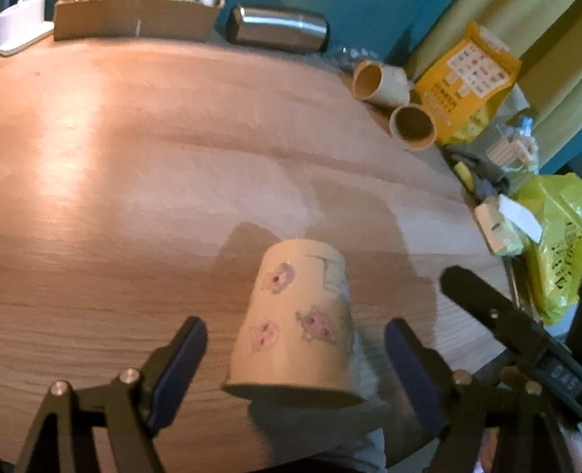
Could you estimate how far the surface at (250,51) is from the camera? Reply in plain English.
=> The picture puts the surface at (250,51) at a depth of 0.350 meters.
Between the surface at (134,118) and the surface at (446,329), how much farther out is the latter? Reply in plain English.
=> How much farther the surface at (446,329) is than the surface at (134,118) from the camera: 0.041 meters.
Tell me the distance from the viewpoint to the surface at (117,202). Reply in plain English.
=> Seen from the camera, the surface at (117,202) lies at a depth of 0.161 meters.
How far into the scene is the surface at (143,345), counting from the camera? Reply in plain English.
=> The camera depth at the surface at (143,345) is 0.129 meters.
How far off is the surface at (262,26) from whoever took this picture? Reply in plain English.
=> From the viewpoint of this photo, the surface at (262,26) is 0.322 meters away.
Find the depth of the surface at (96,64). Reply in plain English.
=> Seen from the camera, the surface at (96,64) lies at a depth of 0.210 meters.
